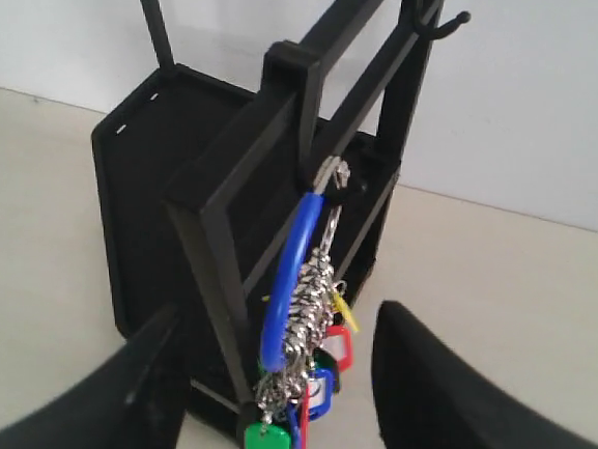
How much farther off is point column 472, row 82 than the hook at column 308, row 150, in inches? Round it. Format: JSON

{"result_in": 11}

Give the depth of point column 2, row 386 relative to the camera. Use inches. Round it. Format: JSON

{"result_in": 19}

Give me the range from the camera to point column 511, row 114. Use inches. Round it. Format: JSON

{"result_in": 18}

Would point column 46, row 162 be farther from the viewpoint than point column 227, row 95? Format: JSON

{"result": true}

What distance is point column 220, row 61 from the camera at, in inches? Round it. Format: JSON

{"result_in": 21}

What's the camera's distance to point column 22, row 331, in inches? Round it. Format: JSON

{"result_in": 20}

